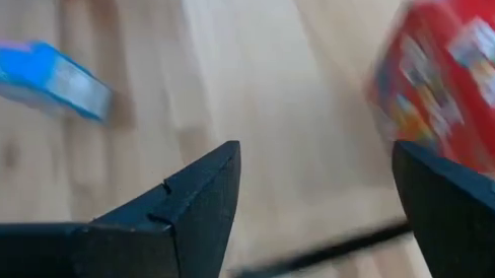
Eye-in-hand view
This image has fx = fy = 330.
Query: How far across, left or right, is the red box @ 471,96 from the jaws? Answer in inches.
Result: right: 2 in
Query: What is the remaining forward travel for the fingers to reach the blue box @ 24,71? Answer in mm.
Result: 184 mm
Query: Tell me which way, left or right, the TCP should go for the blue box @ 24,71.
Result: left
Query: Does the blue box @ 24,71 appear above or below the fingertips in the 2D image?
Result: above
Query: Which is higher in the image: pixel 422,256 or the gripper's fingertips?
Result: the gripper's fingertips
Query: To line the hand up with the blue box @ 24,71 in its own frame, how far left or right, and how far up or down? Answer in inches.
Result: left: 10 in, down: 1 in
